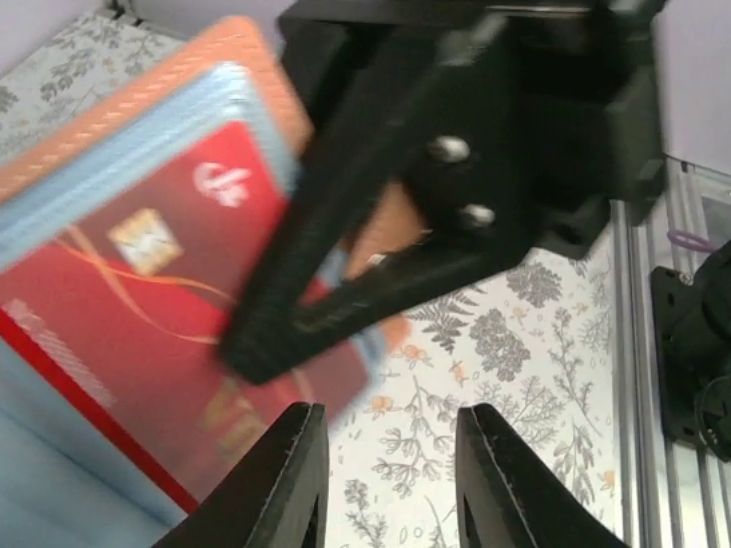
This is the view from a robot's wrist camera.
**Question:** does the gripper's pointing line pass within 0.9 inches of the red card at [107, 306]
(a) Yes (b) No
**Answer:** (b) No

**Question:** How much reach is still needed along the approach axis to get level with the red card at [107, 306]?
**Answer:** 0.6 inches

